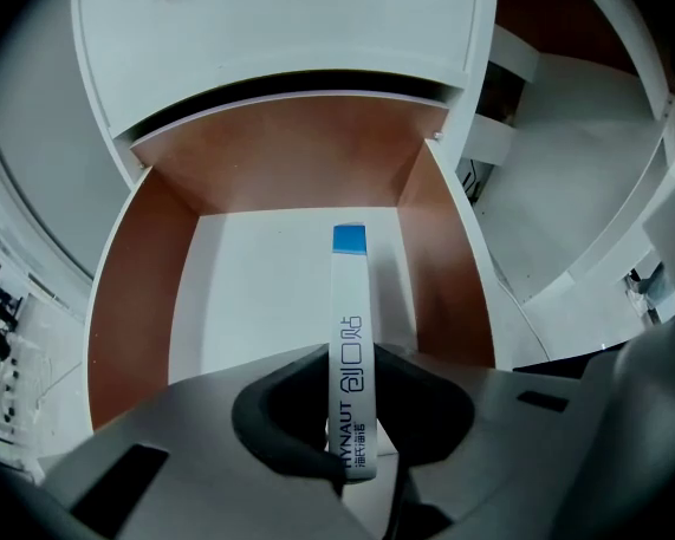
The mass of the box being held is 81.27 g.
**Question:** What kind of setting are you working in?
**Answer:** I'm at a piece of white furniture with a drawer pulled open, in a bright indoor space.

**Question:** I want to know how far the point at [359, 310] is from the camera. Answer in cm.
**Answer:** 9.6

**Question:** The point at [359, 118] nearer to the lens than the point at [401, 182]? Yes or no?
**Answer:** Yes.

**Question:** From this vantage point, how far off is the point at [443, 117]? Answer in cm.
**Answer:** 10.1

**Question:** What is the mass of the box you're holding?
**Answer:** The box's mass is 81.27 g.

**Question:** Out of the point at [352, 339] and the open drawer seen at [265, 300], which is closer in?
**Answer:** point at [352, 339]

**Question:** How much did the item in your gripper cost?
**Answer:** I can't tell what it cost from the photo.

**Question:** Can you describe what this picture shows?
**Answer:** My gripper is holding a narrow white box with a blue end and Chinese lettering over an open, empty-looking drawer with brown sides and a white bottom.

